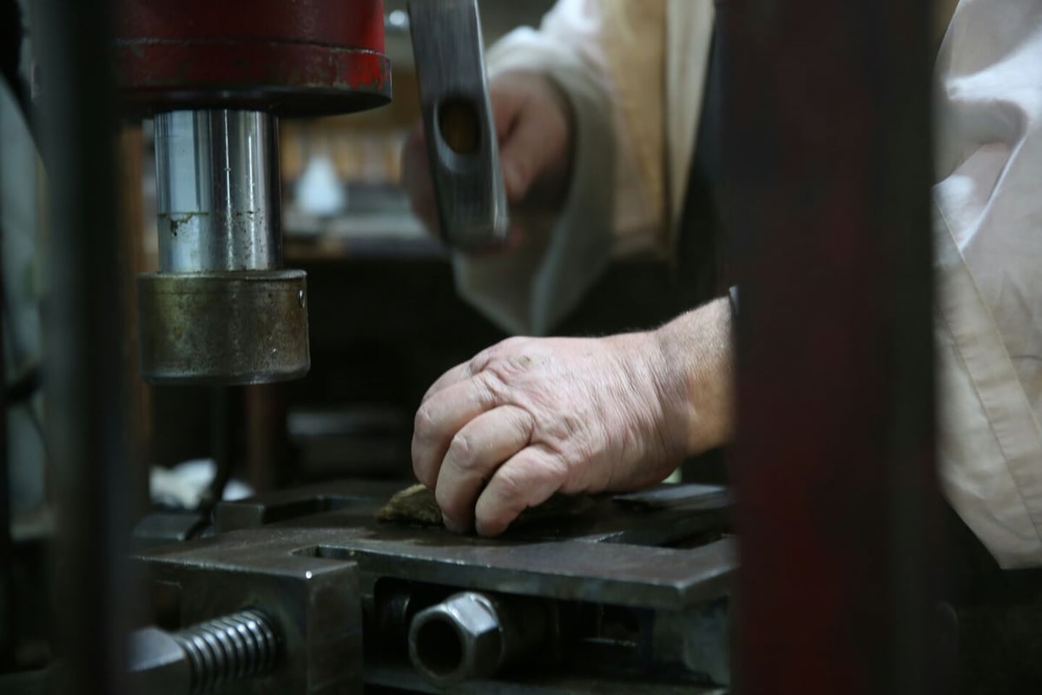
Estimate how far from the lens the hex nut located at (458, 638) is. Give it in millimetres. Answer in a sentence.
The depth of the hex nut located at (458, 638) is 894 millimetres.

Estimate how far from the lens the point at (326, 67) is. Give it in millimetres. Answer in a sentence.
The depth of the point at (326, 67) is 886 millimetres.

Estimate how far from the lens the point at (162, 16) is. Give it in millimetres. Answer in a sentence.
The depth of the point at (162, 16) is 857 millimetres.

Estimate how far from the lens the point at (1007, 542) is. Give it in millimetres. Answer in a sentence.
The depth of the point at (1007, 542) is 978 millimetres.

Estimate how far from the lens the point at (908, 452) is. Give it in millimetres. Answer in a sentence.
The depth of the point at (908, 452) is 597 millimetres.

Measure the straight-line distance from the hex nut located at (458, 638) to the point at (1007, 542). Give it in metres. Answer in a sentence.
The distance of the hex nut located at (458, 638) from the point at (1007, 542) is about 0.321 metres.

